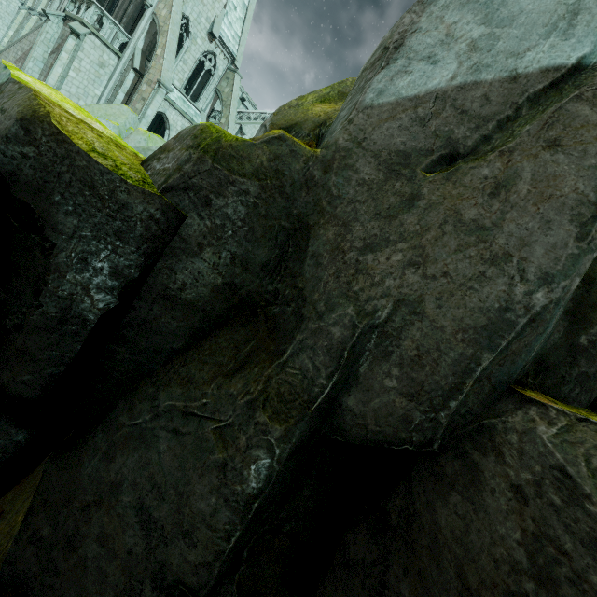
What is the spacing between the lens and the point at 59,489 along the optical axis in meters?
2.84

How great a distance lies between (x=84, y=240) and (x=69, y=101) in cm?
164

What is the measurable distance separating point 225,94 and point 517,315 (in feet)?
105

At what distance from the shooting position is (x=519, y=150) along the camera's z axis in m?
2.07

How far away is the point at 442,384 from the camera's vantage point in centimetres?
203

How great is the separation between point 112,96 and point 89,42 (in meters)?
3.01

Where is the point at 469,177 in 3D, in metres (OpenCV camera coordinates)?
(1.24, -0.87, 2.16)

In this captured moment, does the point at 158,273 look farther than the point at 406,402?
Yes

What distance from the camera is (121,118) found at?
733 inches

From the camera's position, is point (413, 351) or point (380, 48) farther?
point (380, 48)

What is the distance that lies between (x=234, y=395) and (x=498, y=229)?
2.22 meters

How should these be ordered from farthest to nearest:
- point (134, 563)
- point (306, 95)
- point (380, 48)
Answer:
point (306, 95)
point (380, 48)
point (134, 563)

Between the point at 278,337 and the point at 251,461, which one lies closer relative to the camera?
the point at 251,461

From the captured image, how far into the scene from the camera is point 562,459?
55.9 inches

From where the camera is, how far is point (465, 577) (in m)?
1.54

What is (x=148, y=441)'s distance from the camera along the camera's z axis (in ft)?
8.46

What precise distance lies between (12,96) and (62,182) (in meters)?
0.68

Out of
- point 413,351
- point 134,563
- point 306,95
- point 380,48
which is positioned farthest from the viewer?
point 306,95

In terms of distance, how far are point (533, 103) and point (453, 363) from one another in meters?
2.00

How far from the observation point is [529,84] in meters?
2.20

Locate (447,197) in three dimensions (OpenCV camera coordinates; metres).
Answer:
(1.08, -0.73, 2.16)

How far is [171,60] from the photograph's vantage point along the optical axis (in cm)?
2014

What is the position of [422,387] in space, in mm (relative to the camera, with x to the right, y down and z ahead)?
(857, 618, 2070)
